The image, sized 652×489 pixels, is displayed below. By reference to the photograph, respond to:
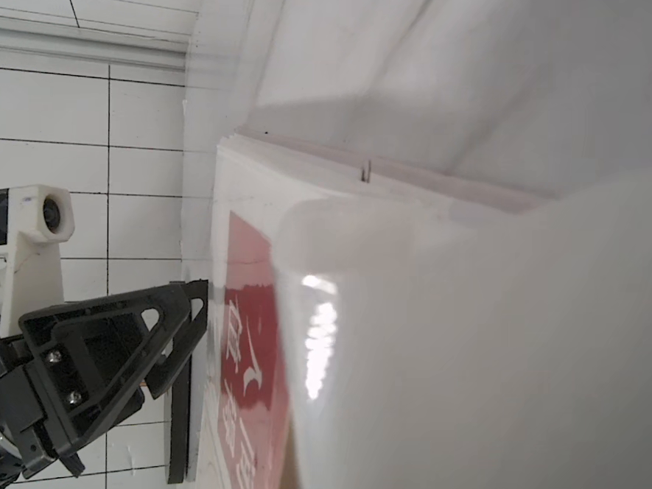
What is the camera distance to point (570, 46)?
0.07m

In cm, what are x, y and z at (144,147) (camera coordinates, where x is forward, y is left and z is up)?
(65.2, 25.0, 12.3)

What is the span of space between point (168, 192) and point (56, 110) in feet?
0.57

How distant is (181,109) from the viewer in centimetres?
66.5

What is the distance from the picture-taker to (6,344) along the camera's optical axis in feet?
0.77

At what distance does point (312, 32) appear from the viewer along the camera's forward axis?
0.18 metres

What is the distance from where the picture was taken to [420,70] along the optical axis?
4.28 inches

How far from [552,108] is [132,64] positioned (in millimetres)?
669

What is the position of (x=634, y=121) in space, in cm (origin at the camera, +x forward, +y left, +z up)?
(6.5, -3.7, 1.4)

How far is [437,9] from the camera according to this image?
10.3 centimetres

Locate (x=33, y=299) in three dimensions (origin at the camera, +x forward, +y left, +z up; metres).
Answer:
(0.266, 0.169, -0.030)

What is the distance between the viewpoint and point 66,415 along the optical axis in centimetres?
22.3

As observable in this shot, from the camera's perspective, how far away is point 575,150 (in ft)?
0.24

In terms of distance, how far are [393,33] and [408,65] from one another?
0.01 meters

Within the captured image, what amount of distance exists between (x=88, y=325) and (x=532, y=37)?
0.23 m

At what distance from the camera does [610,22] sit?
0.07m

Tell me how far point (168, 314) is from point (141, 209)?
0.46 metres
